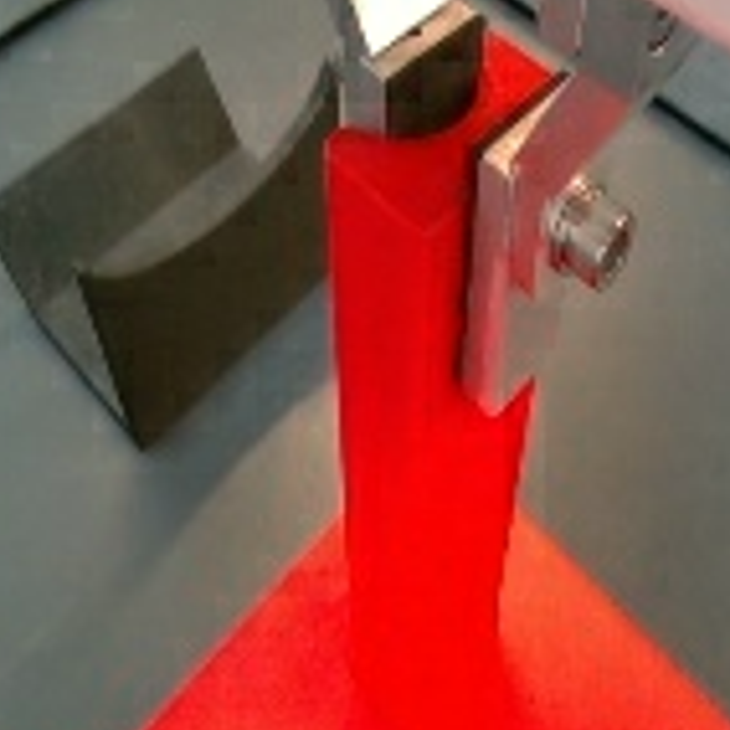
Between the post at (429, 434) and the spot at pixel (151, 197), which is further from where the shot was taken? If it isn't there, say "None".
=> The spot at pixel (151, 197).
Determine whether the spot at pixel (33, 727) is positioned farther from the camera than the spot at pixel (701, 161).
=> No.
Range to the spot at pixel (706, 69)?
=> Approx. 40.6 cm.
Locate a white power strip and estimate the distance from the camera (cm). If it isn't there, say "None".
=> None
